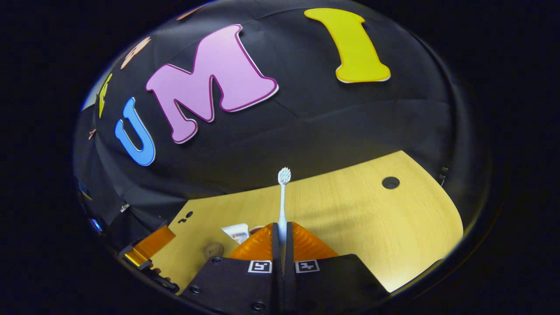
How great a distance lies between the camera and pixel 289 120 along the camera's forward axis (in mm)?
342

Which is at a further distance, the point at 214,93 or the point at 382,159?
the point at 382,159

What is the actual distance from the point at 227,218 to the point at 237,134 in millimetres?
348

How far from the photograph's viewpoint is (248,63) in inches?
9.54

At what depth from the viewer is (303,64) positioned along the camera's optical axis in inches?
9.79

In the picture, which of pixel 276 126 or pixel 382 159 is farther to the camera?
pixel 382 159

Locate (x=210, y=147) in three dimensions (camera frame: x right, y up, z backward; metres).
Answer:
(-0.213, 0.049, -0.392)

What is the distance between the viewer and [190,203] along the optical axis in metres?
0.67

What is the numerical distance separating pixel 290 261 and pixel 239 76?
0.37m

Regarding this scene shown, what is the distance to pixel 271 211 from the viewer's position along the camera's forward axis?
417 mm

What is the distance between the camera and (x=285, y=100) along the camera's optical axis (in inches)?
12.14

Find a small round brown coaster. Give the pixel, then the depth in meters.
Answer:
[213,250], 0.324 meters

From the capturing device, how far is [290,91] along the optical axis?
0.29m

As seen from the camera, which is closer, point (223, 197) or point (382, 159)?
point (382, 159)

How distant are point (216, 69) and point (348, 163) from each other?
19.69 inches

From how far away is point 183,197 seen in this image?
64.3cm

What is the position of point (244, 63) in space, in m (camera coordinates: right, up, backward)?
(-0.083, 0.256, -0.241)

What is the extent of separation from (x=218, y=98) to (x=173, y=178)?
1.617ft
